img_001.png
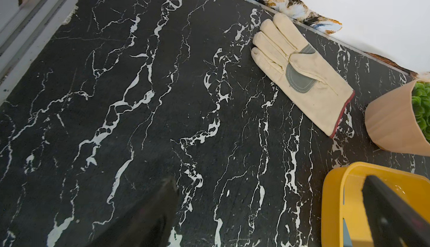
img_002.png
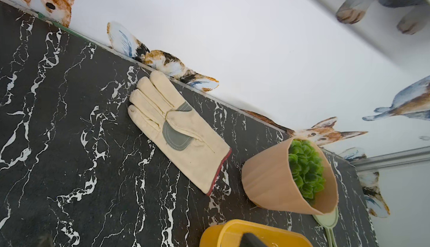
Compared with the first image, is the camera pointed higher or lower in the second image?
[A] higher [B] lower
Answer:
[A]
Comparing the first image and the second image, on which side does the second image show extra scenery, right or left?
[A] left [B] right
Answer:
[B]
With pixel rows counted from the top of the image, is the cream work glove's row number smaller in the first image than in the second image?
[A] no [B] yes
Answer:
[B]
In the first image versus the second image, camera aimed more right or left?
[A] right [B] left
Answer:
[B]
